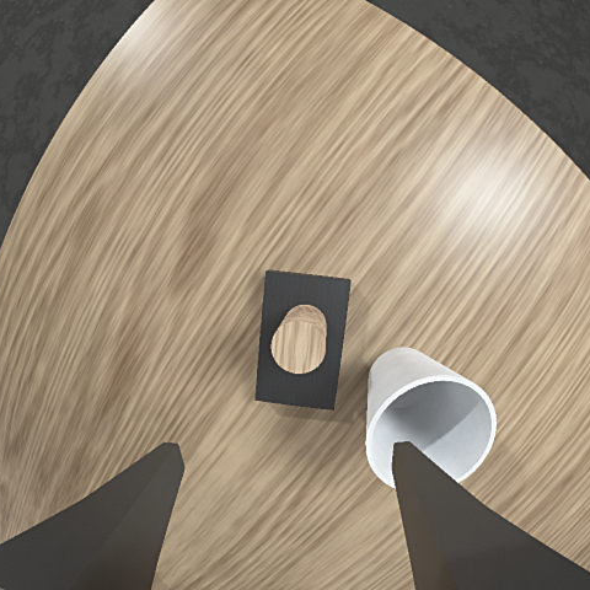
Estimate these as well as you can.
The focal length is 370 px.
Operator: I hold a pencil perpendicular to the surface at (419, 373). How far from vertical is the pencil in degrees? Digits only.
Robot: 84
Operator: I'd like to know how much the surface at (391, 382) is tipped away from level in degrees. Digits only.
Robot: 83
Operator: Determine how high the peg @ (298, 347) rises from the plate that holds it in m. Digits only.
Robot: 0.06
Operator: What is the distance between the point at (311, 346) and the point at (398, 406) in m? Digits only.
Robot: 0.13
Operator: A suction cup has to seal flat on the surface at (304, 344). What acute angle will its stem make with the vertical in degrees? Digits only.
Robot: 0
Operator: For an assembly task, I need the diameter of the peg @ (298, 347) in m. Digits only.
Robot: 0.03
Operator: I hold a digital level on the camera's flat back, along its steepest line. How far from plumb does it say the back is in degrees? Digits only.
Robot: 81
